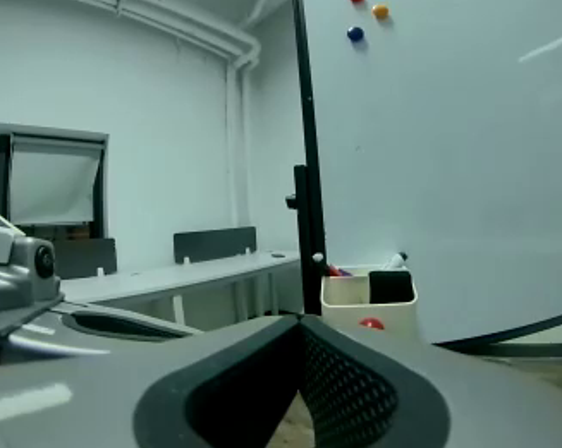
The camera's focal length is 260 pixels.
**From where this photo was taken, how far away is point (141,71)? A rough figure will do.**
Approximately 187 centimetres

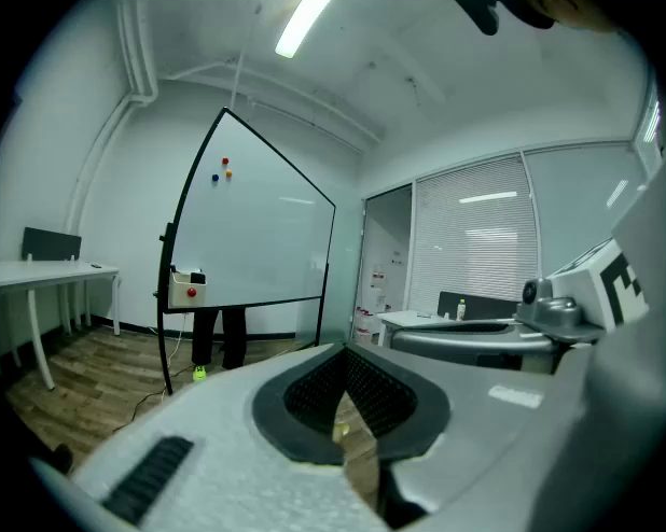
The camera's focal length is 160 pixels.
**From where this photo was taken, how far away is point (317,138)? A rough figure will do.**
Approximately 230 centimetres

